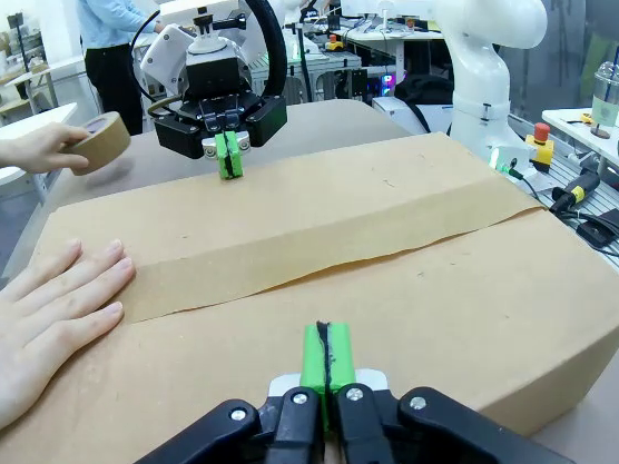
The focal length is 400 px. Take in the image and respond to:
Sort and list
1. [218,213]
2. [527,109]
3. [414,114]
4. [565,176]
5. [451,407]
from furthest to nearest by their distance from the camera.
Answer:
[527,109] → [414,114] → [565,176] → [218,213] → [451,407]

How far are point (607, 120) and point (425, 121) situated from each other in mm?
1100

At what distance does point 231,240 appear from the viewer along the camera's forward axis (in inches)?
10.06

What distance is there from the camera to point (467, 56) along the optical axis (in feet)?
2.066

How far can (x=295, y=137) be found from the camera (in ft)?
2.156

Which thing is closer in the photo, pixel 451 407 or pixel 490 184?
pixel 451 407

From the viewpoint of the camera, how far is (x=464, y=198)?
275mm

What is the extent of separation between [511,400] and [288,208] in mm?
184

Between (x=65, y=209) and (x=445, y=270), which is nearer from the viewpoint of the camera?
(x=445, y=270)

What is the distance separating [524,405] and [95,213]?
0.312 metres

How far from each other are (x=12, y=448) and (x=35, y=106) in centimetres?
361.7

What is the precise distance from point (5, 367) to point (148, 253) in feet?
0.391

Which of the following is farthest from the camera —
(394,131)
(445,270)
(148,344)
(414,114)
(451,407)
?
(414,114)

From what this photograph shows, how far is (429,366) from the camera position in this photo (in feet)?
0.568

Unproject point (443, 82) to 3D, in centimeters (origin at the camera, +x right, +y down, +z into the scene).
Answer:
(68.5, -76.7, 188.8)

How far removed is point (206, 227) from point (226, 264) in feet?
0.132

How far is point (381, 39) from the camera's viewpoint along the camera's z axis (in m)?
1.910

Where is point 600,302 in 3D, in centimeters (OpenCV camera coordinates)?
(16.9, 3.9, 18.7)

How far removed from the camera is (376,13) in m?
1.982

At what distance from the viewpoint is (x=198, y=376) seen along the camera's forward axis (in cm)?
17.9

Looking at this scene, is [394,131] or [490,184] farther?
[394,131]

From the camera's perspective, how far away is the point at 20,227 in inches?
84.19

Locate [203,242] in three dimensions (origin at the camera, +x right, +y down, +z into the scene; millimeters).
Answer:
(-69, 6, 256)
